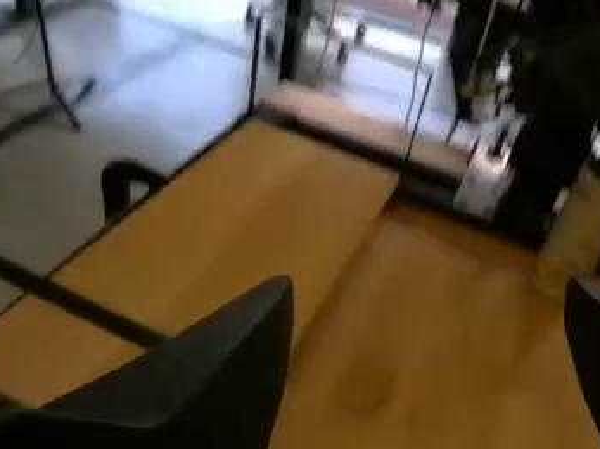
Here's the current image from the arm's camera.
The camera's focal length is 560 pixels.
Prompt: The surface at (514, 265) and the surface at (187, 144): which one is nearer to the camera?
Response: The surface at (514, 265) is nearer the lens.

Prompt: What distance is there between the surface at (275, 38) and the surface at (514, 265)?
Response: Just about 275.7 cm.

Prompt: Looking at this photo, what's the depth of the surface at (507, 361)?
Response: Looks like 50.7 cm.

